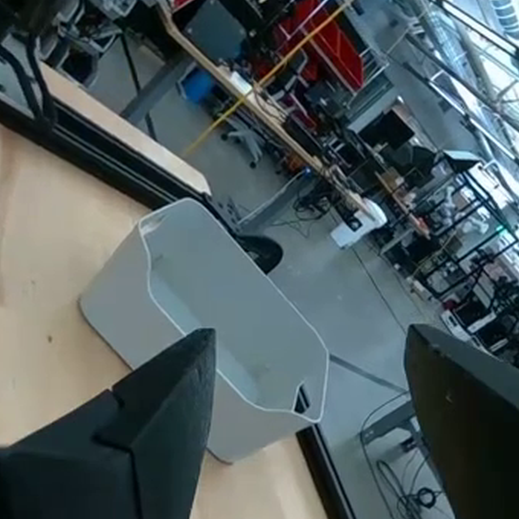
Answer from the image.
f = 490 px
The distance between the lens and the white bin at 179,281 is 471 millimeters.
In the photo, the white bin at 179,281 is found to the left of the gripper.
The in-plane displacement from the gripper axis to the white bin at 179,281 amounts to 91 millimeters to the left and 128 millimeters down.
